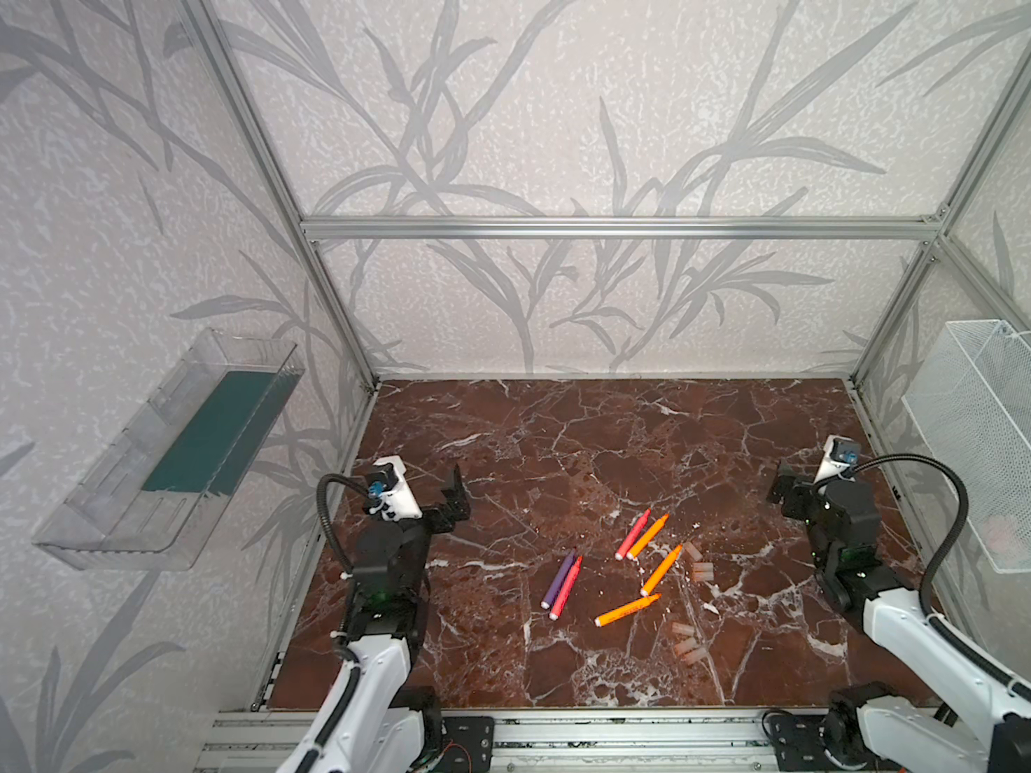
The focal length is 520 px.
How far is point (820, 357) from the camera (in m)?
1.255
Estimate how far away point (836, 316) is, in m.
1.164
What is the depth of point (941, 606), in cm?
89.4
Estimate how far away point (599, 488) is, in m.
1.043
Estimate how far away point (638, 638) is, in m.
0.853
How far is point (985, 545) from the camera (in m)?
0.744
